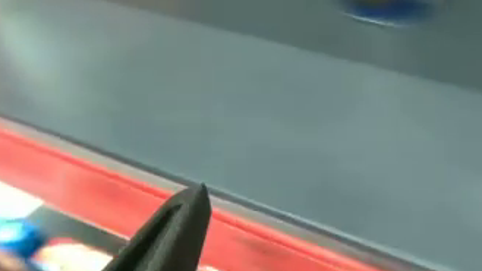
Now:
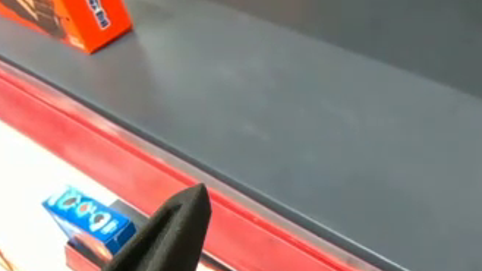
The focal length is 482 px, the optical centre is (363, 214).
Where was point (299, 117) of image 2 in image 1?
[151, 85]
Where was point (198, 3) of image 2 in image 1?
out of view
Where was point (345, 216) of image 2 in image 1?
[189, 161]
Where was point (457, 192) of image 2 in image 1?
[294, 132]
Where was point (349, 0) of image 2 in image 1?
out of view
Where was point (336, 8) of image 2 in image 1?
out of view
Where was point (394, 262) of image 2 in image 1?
[233, 194]
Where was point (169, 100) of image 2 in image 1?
[25, 81]
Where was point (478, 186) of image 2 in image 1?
[313, 126]
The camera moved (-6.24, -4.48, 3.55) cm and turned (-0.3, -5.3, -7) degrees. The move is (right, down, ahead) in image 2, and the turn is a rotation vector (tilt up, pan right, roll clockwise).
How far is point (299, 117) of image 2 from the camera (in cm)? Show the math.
Match in image 1: (151, 85)
Lens distortion: small
Corrected for the turn = (151, 85) rotated by (0.3, 5.3, 7) degrees = (219, 65)
Shift in x = 219 − 299 = -80 px
Pixels from centre = 219 − 363 = -144 px
Depth = (focal length × move right − pixels from centre × move ahead) ÷ shift = (482 × (-6.24) − (-144) × 3.55) ÷ (-80) = (-3007.68 − (-511.2)) ÷ (-80) = -2496.48 ÷ (-80) = 31.2 cm
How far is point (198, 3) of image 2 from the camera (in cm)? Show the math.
Match in image 1: out of view, so can't triangulate
Depth ≈ 38.7 cm
